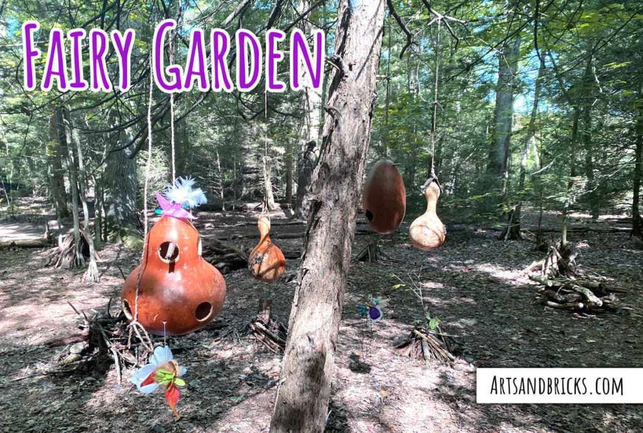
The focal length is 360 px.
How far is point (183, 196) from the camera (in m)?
1.759
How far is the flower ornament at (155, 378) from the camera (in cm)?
143.0
